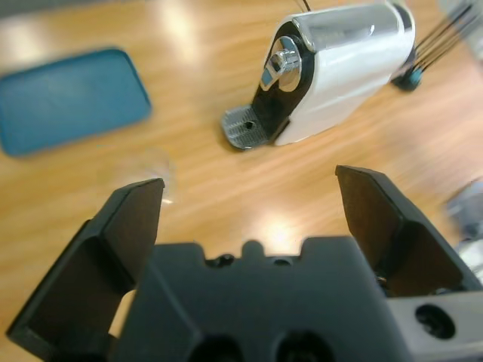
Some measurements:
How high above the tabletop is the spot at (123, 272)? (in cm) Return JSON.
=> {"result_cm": 30}
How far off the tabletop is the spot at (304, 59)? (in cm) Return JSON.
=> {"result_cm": 19}
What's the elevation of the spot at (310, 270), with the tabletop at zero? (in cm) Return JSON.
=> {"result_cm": 35}
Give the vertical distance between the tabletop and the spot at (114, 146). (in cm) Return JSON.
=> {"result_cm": 0}
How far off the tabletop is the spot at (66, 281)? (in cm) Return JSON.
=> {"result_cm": 32}
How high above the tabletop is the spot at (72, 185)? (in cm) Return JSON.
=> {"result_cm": 0}
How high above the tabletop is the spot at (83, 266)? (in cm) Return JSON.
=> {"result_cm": 32}
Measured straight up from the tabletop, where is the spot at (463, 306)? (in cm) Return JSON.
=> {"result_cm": 36}
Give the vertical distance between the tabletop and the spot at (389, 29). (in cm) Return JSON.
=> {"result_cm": 22}
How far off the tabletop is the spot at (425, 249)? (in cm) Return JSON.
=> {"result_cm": 34}
